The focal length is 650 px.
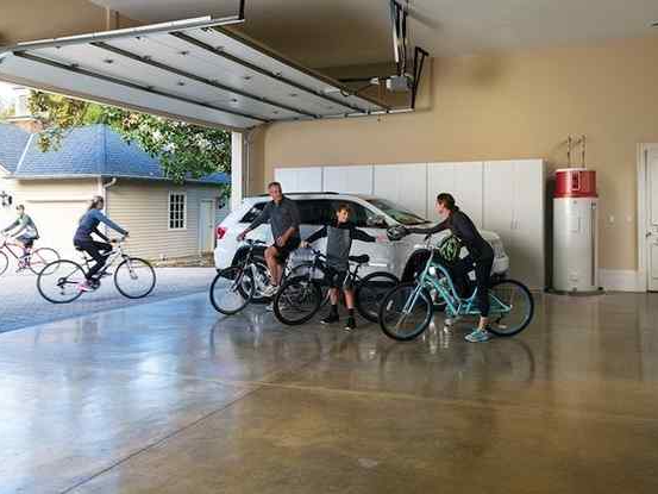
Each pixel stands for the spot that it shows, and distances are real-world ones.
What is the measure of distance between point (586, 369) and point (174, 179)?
15.5 metres

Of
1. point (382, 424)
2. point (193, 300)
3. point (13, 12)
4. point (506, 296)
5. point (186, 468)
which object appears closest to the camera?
point (186, 468)

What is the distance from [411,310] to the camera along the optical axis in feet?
23.1

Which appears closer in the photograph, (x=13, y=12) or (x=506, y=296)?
(x=506, y=296)

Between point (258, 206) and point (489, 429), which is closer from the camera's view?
point (489, 429)

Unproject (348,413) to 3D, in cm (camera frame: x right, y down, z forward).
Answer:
(13, 117, 455)

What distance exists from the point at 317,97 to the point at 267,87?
1.19 metres

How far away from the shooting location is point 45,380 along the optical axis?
556cm

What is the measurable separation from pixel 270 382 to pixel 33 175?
17.7 m

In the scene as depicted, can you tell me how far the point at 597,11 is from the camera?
10.0m

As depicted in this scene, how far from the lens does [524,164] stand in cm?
1164

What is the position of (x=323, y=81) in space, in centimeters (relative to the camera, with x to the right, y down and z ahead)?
(-9, -260, 1023)

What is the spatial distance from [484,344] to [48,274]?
711 centimetres

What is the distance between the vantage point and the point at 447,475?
3440 millimetres

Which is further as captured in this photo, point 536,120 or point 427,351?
point 536,120

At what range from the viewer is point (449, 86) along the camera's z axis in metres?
12.8

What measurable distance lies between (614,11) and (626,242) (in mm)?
4063

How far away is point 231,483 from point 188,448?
2.09 ft

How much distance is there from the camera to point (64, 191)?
66.9ft

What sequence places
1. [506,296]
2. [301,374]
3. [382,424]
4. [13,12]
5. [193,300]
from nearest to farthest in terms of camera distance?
[382,424] < [301,374] < [506,296] < [13,12] < [193,300]

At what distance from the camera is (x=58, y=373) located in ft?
19.1

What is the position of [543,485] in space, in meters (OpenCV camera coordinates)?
(1.09, 1.21, 3.30)

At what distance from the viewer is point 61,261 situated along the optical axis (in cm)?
1029
